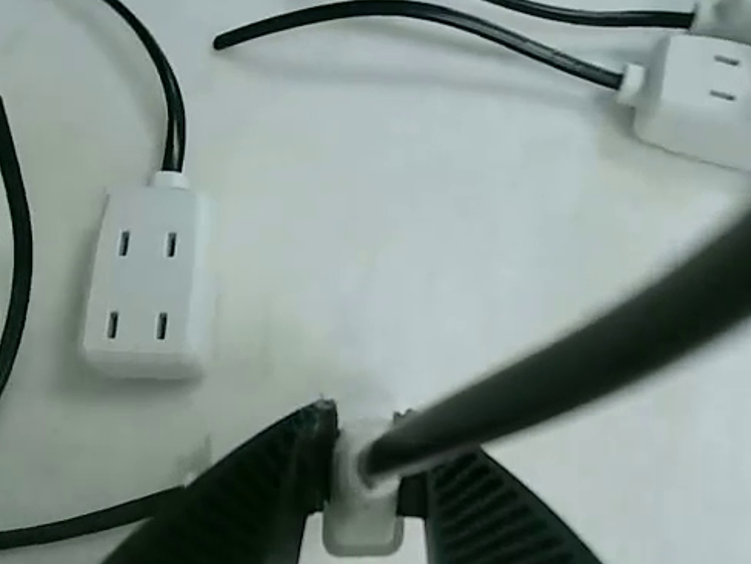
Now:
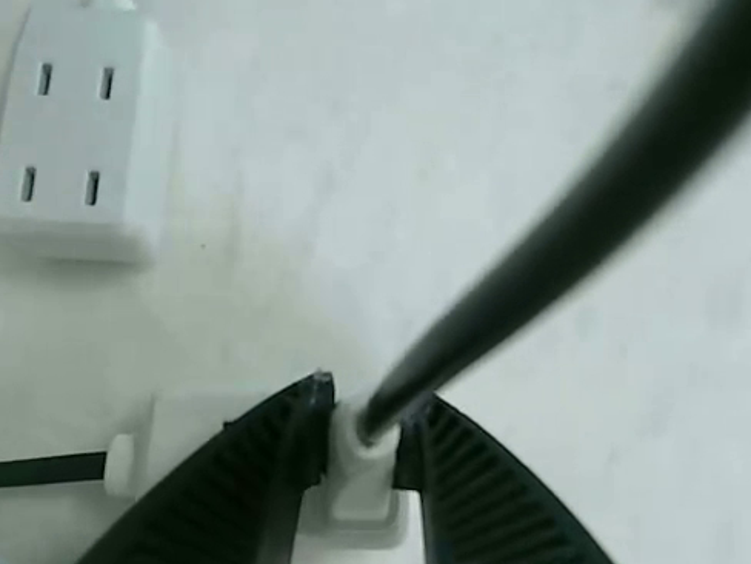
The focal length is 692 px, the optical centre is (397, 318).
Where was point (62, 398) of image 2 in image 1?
[135, 493]
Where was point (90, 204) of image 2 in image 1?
[160, 338]
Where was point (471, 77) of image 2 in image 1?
[456, 218]
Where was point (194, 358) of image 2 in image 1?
hidden
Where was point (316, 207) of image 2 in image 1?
[336, 327]
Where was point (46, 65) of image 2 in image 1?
[125, 232]
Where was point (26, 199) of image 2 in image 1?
[111, 336]
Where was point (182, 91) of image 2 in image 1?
[228, 241]
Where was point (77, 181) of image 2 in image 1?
[150, 321]
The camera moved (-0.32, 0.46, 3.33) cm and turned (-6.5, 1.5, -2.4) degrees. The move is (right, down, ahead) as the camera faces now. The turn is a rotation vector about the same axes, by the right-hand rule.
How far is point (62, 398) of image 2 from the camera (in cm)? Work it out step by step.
In image 1: (135, 493)
Lens distortion: small
Corrected for the turn = (135, 493) rotated by (6.5, -1.5, 2.4) degrees = (114, 402)
Disparity in x = 114 − 62 = 52 px
Pixels from centre = 114 − 397 = -283 px
Depth = (focal length × move right − pixels from centre × move ahead) ÷ disparity = (692 × (-0.32) − (-283) × 3.33) ÷ 52 = (-221.44 − (-942.39)) ÷ 52 = 720.95 ÷ 52 = 13.9 cm
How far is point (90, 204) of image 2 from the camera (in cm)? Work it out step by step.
In image 1: (160, 338)
Lens distortion: small
Corrected for the turn = (160, 338) rotated by (6.5, -1.5, 2.4) degrees = (140, 249)
Disparity in x = 140 − 90 = 50 px
Pixels from centre = 140 − 397 = -257 px
Depth = (focal length × move right − pixels from centre × move ahead) ÷ disparity = (692 × (-0.32) − (-257) × 3.33) ÷ 50 = (-221.44 − (-855.81)) ÷ 50 = 634.37 ÷ 50 = 12.7 cm
